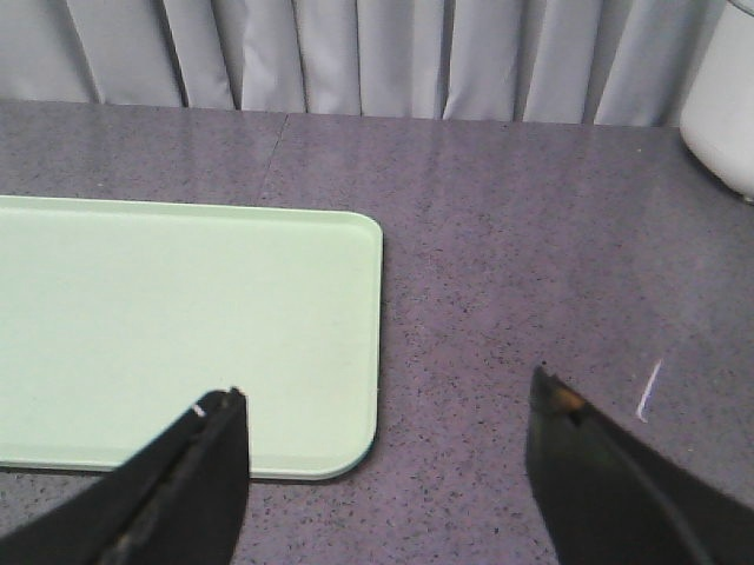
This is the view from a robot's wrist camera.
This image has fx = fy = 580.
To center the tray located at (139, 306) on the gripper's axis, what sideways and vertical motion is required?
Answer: Move 6.9in to the left and 4.1in down.
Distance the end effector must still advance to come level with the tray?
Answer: 11.4in forward.
